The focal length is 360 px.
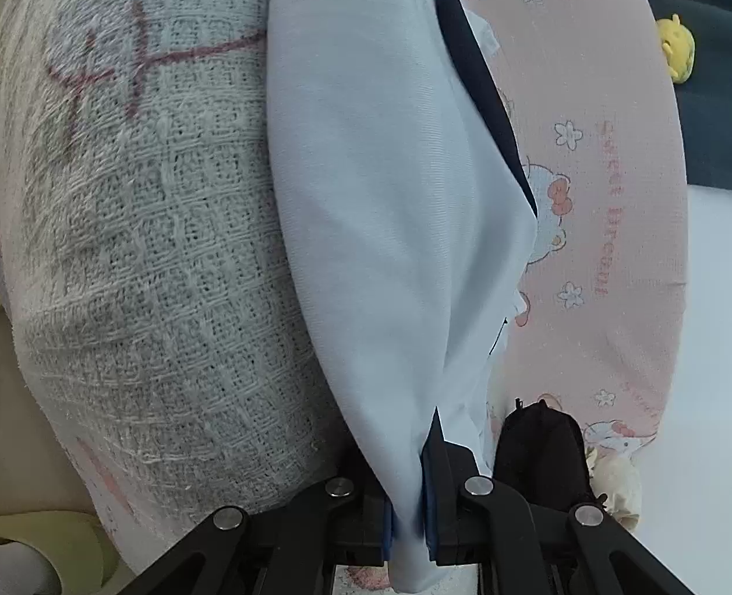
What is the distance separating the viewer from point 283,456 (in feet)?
0.26

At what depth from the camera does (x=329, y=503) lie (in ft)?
0.23

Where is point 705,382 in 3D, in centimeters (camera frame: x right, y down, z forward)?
(88.7, 21.0, 59.8)

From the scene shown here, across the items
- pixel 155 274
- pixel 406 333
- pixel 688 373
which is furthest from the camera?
pixel 688 373

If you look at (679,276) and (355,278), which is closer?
(355,278)

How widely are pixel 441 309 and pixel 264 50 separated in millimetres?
73

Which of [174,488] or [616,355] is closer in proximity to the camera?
[174,488]

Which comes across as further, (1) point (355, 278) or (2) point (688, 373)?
(2) point (688, 373)

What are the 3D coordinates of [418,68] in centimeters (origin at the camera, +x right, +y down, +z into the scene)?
(1.0, -5.2, 6.9)

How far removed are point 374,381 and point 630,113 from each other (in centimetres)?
69.9

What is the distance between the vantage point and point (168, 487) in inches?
2.72

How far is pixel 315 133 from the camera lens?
0.06m

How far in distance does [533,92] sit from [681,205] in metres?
0.37

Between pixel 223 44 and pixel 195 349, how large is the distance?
62 mm

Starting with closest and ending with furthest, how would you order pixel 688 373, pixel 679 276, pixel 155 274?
1. pixel 155 274
2. pixel 679 276
3. pixel 688 373

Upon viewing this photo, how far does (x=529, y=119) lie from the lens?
49.4cm

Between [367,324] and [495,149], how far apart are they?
0.236ft

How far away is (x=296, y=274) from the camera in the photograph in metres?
0.07

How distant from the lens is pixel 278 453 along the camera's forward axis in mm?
77

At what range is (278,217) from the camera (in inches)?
2.91

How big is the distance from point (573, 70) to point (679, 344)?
60.9cm

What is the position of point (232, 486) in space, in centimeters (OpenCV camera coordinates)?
(-3.3, 4.4, 7.2)

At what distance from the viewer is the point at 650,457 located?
1.961ft
